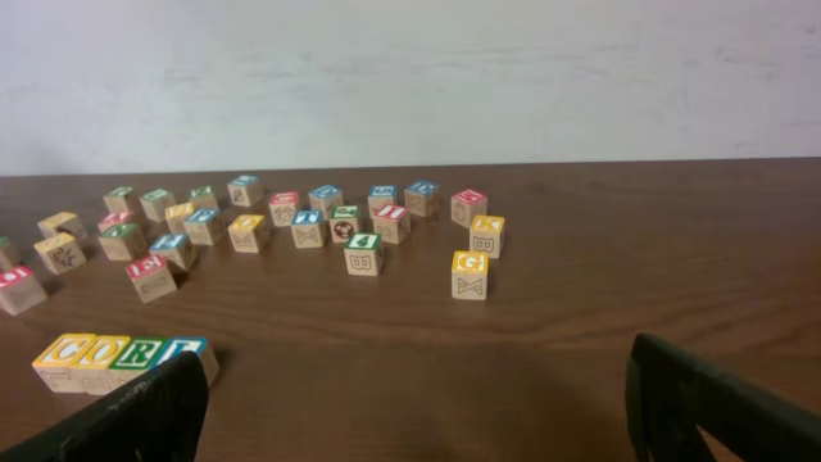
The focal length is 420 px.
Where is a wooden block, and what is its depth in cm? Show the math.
Position in the image: (471, 262)
Edges: (470, 252), (470, 299)
Span in pixels = 299 - 252 = 47 px
Actual span ≈ 4.1 cm
Depth = focal length × actual span / span in pixels = 420 × 4.1 / 47 = 36.6 cm
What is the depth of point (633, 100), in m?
0.56
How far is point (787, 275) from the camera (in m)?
0.36
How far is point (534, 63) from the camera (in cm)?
54.4
